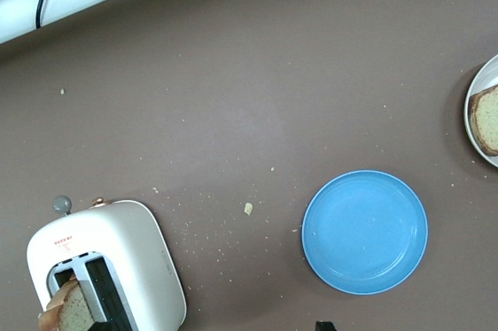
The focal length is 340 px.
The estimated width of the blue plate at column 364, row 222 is 7.7 inches.
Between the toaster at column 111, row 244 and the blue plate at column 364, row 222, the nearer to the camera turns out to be the toaster.
